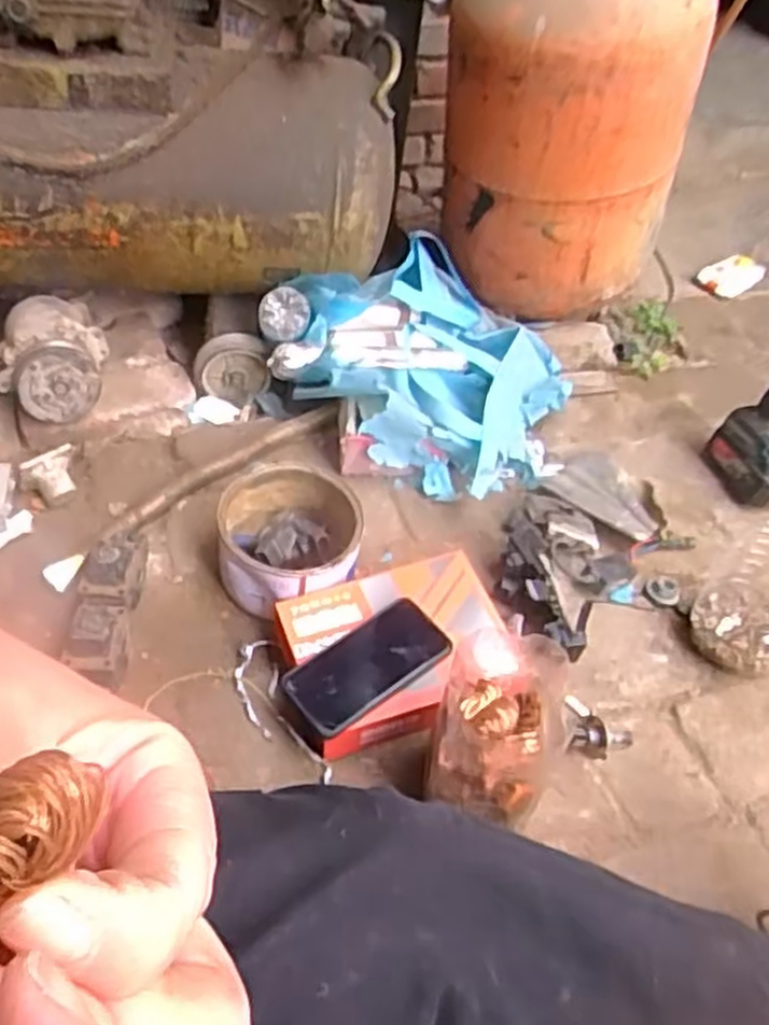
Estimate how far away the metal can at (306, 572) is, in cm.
89.3
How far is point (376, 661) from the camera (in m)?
0.768
